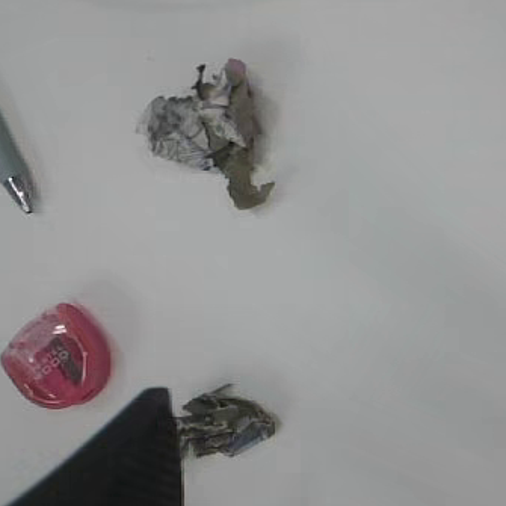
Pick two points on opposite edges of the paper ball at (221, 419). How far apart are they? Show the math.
Physical size ≈ 2.7 cm
Opposite edges: (211, 393), (236, 453)
Size in pixels = √((236 - 211)² + (453 - 393)²) = 65 px
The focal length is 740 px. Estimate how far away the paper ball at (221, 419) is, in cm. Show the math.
Depth = focal length · physical size / size in pixels = 740 · 2.7 / 65 = 30.7 cm
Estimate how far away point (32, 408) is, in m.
0.326
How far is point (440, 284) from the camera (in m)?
0.312
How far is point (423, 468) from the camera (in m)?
0.306
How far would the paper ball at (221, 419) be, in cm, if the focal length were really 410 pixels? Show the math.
Depth = focal length · physical size / size in pixels = 410 · 2.7 / 65 = 17.0 cm
